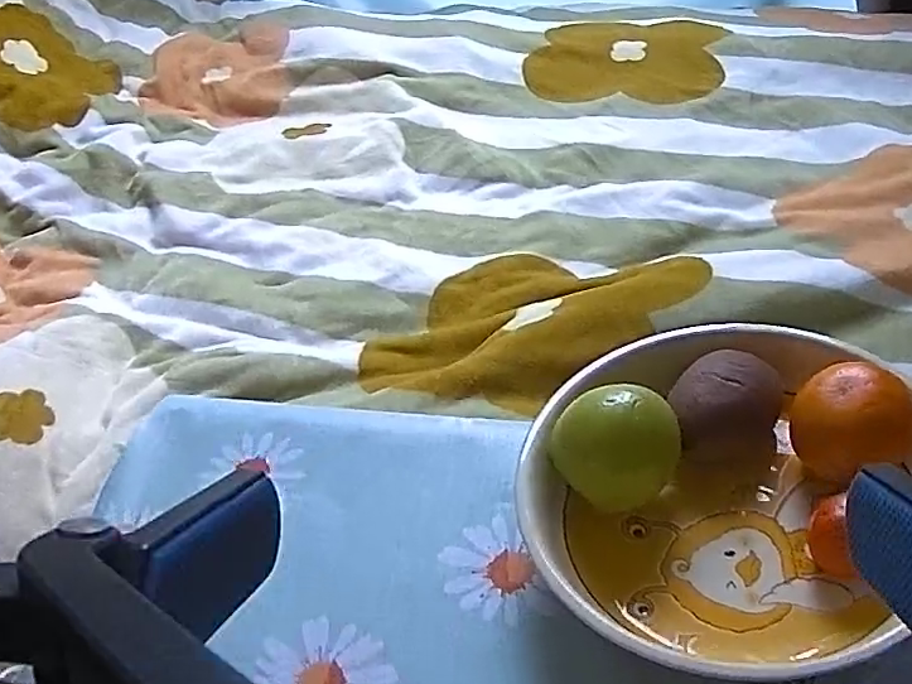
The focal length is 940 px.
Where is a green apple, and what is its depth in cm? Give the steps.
Location: (614, 441)
Opposite edges: (576, 491), (660, 394)
Apparent size = √((660 - 576)² + (491 - 394)²) = 128 px
Real size ≈ 5.4 cm
Depth = focal length × real size / apparent size = 940 × 5.4 / 128 = 39.7 cm
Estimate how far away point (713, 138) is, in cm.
104.2
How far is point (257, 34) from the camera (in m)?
1.309
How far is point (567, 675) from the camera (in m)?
0.343
